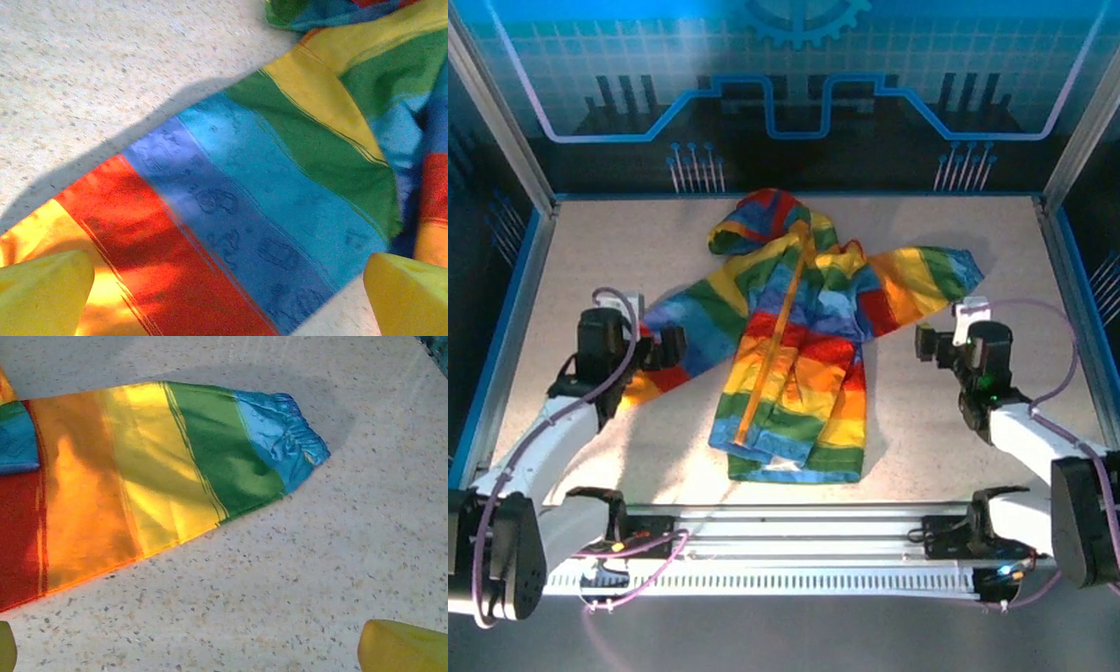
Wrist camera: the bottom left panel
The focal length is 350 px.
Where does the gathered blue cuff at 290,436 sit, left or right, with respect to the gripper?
Right

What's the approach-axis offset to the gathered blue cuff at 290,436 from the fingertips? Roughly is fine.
20 centimeters

